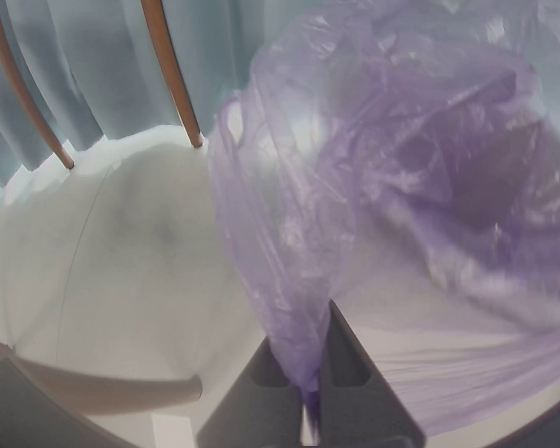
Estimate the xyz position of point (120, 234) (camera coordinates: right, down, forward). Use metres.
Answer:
(-0.259, 0.026, 0.323)

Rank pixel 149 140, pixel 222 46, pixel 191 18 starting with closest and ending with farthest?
pixel 191 18, pixel 222 46, pixel 149 140

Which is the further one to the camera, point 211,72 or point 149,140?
point 149,140

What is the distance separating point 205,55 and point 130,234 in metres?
0.31

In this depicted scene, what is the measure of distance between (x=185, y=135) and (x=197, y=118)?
99mm

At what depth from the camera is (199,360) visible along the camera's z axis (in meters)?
0.25

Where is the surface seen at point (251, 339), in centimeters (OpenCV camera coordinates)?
(-3.6, 14.1, 26.1)

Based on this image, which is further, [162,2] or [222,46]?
[222,46]

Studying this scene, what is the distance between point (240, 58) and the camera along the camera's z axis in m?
0.35

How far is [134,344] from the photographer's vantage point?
0.823ft

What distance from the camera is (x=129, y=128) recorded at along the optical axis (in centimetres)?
39.7

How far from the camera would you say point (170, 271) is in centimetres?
30.1

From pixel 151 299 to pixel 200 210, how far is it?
148 mm

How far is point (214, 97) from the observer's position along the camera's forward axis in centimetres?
34.5

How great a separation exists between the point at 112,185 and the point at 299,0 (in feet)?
1.46

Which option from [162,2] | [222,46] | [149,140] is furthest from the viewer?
[149,140]

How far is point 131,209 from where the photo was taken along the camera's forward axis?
0.34m

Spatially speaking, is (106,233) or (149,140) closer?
(106,233)

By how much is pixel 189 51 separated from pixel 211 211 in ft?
0.81

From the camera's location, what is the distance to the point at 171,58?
0.25 meters

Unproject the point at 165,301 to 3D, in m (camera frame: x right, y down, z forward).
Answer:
(-0.154, 0.107, 0.281)

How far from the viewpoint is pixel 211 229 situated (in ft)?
1.08

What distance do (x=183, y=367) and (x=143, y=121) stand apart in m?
0.45
